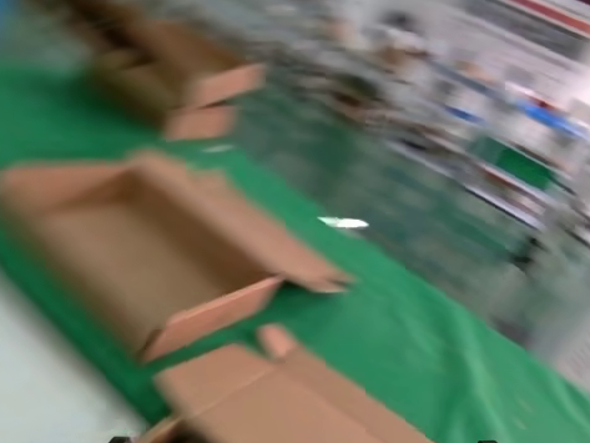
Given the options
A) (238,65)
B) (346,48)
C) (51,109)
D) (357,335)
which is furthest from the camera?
(346,48)

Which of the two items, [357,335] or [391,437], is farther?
[357,335]

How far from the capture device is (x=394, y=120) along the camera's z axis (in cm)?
514.7

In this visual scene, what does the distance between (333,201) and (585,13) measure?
3.137 metres

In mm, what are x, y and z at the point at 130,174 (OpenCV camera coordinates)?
(-202, -58, 602)

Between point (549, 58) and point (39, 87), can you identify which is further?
point (549, 58)

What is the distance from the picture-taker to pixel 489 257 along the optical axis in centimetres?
351.7

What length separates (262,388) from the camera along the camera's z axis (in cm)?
40.8

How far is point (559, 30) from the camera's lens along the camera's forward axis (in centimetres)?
457.2

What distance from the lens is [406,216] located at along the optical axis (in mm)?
3533

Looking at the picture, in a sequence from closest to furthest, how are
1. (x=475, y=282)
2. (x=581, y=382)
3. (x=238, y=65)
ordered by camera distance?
(x=238, y=65)
(x=581, y=382)
(x=475, y=282)

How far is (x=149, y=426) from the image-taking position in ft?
1.153

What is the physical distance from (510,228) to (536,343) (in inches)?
107.86

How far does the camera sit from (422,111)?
16.541 feet

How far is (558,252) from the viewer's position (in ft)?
11.612

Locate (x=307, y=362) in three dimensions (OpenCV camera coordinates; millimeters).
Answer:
(13, 143, 487)

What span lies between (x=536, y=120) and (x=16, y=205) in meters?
4.897

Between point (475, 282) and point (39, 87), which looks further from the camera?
point (475, 282)

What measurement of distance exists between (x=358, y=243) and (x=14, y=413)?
590 millimetres

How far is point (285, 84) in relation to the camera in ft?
18.750

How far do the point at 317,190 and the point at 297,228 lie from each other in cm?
246.6

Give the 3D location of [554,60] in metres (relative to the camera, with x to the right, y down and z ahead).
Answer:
(2.398, -1.483, 4.612)

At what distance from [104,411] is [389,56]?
5.335 meters
